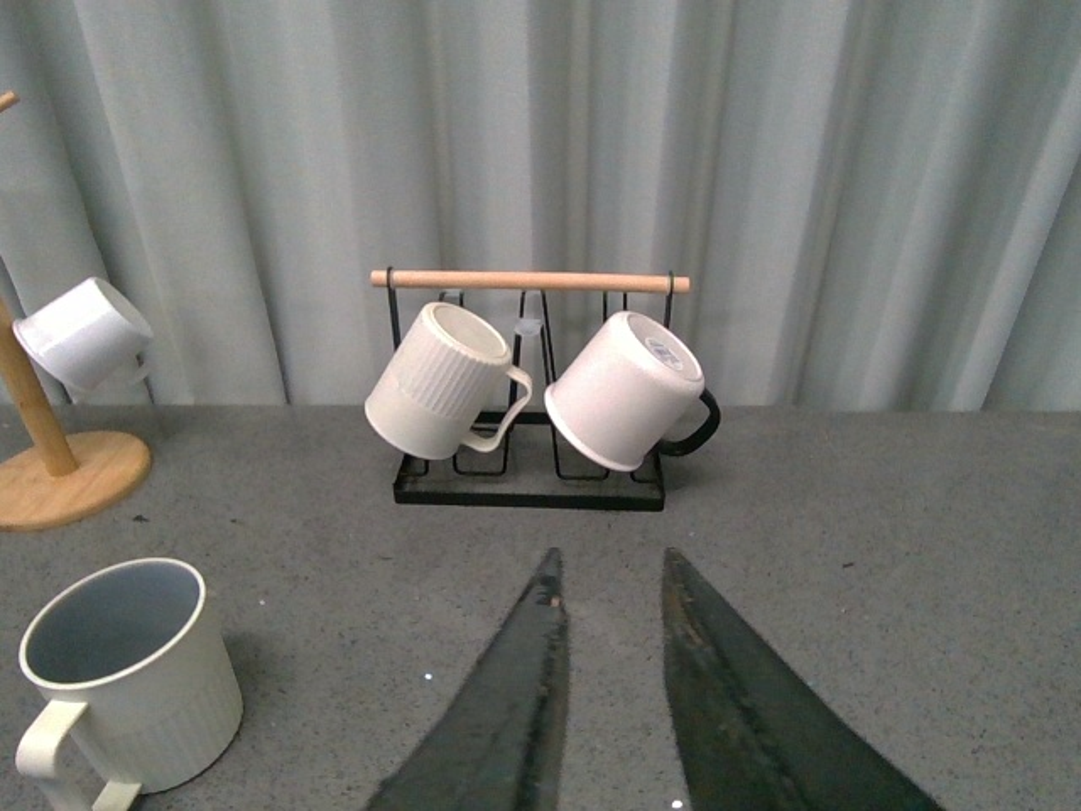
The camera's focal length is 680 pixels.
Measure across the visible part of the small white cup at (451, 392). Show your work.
True size ≈ 11.6 cm
Edges: (412, 453), (493, 327)
Size in the image = √((493 − 412)² + (453 − 327)²) = 150 px
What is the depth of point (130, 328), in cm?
53.0
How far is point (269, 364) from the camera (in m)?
0.685
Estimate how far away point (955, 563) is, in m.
0.504
